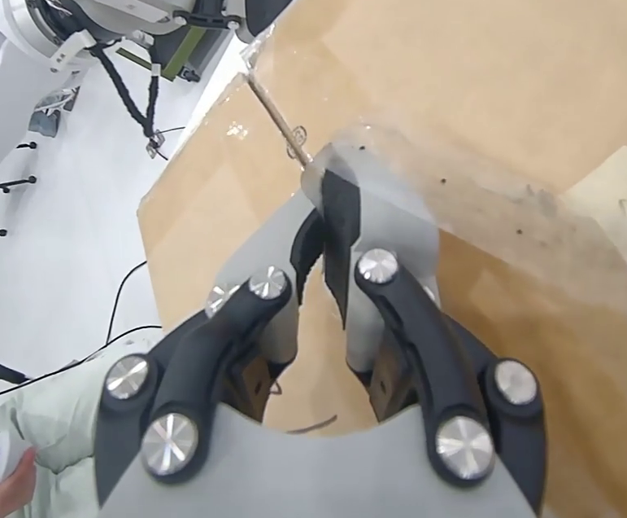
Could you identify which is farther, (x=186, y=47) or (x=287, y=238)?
(x=186, y=47)

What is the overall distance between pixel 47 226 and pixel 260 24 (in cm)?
278.2

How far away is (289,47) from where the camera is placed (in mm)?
174

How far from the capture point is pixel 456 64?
0.132 m

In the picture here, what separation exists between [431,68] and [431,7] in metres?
0.027

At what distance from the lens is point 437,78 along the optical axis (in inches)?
5.36

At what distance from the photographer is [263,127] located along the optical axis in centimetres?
17.9

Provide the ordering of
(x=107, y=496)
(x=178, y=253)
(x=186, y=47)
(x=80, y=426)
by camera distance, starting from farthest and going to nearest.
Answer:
1. (x=186, y=47)
2. (x=80, y=426)
3. (x=178, y=253)
4. (x=107, y=496)

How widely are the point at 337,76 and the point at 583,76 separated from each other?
0.094 meters

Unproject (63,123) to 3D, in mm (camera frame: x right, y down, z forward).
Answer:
(-1854, -971, 2712)

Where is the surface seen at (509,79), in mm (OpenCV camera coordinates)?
(68, -61, 122)

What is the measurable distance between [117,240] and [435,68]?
2.027 m

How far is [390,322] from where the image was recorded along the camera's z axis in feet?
0.261

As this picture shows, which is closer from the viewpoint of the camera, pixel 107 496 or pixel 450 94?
pixel 107 496

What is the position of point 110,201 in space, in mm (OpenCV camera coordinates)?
(-1073, -295, 2021)

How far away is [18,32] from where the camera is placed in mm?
231

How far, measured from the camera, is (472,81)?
0.129 m

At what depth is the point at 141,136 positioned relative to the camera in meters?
1.950

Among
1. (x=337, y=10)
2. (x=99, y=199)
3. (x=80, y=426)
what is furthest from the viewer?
(x=99, y=199)

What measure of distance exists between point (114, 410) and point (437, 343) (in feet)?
0.187

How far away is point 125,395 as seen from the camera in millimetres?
72

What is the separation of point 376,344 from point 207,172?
14.6cm

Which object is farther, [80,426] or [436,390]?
[80,426]
